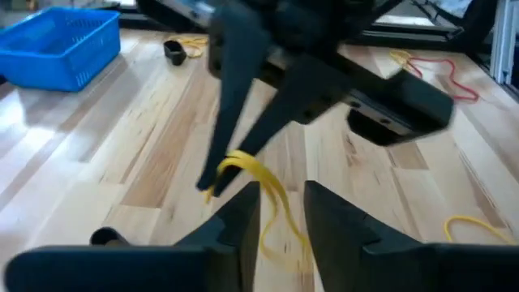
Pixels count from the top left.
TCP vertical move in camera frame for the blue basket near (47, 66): up
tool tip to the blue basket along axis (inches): 9.0
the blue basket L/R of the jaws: left
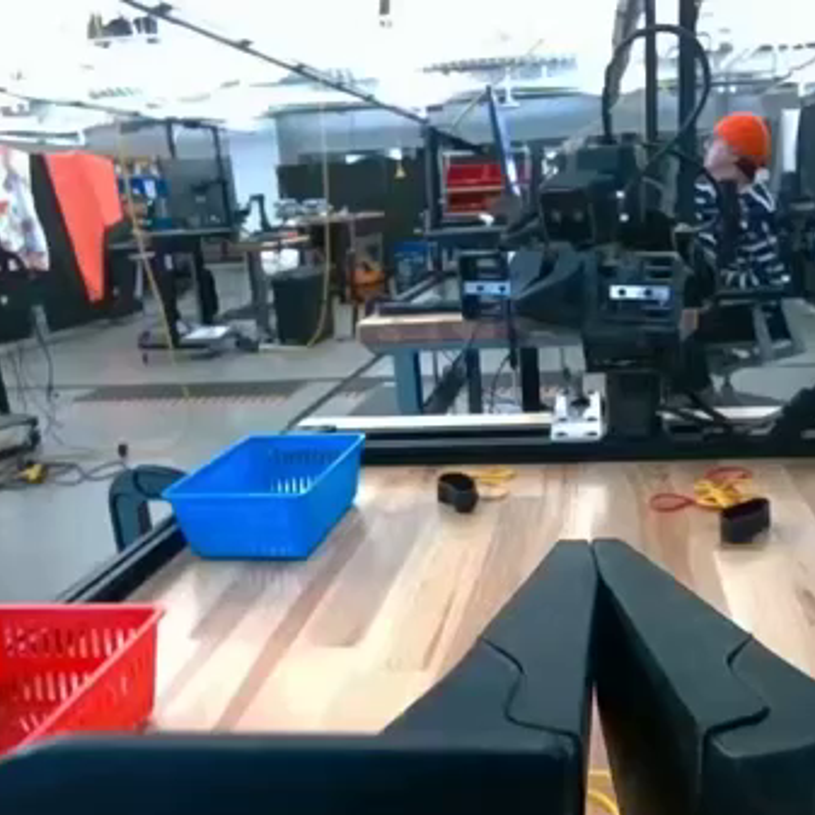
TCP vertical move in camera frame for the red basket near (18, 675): down
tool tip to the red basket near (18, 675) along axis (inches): 9.9
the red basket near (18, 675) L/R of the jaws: left
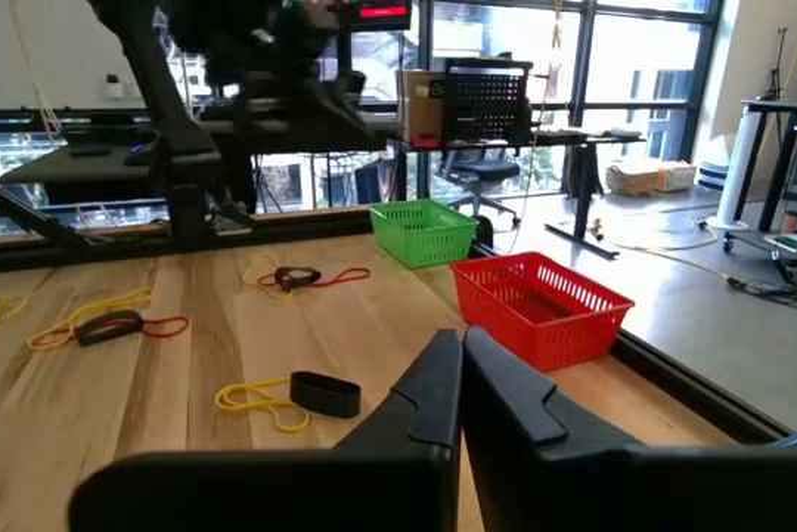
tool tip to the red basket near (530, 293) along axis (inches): 15.5
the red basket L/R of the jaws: right
